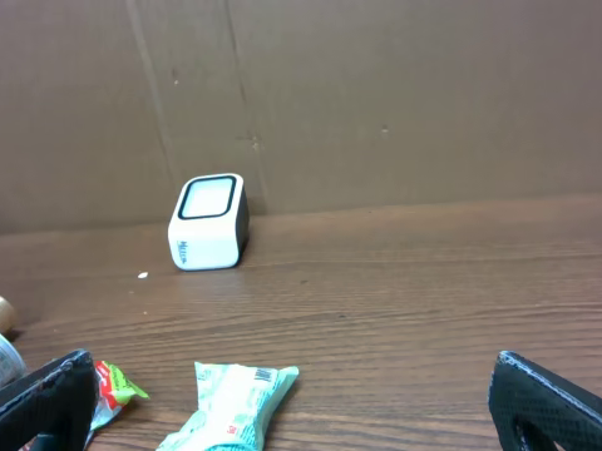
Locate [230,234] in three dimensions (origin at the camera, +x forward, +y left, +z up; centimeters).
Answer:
(50.3, 8.8, -1.2)

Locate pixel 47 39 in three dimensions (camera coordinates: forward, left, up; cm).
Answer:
(58.8, 37.8, 27.7)

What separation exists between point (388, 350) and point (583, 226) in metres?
0.323

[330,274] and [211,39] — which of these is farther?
[211,39]

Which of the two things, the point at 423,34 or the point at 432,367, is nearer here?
the point at 432,367

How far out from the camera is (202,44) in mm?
564

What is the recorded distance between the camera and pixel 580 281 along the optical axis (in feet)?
1.337

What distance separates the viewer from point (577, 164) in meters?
0.563

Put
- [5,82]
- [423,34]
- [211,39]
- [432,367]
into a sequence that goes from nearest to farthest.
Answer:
[432,367] → [423,34] → [211,39] → [5,82]

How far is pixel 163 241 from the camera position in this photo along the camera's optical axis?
2.050 feet

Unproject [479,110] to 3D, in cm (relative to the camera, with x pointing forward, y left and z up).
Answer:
(55.1, -24.0, 15.4)

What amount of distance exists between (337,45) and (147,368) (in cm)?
45.2

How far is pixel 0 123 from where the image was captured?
2.173ft

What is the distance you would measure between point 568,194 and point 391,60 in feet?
1.036

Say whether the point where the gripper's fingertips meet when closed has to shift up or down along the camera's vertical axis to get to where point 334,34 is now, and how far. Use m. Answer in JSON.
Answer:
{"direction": "up", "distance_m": 0.287}

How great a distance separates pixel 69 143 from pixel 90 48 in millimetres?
163

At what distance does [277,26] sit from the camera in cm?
54.1

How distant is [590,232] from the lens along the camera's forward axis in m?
0.483

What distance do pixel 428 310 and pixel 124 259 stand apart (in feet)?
1.405

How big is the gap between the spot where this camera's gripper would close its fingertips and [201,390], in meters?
0.235

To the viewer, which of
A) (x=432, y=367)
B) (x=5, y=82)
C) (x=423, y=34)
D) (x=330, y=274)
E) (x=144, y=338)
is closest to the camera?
(x=432, y=367)

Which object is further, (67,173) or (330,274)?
(67,173)

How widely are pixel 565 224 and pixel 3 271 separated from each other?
0.793m

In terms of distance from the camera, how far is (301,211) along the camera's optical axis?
654 mm

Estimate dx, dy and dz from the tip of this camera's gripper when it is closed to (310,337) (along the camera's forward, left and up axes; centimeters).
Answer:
(29.0, -1.1, -7.2)

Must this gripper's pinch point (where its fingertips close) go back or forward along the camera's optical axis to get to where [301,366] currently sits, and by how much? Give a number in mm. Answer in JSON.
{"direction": "forward", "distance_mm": 258}

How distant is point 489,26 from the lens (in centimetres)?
50.7
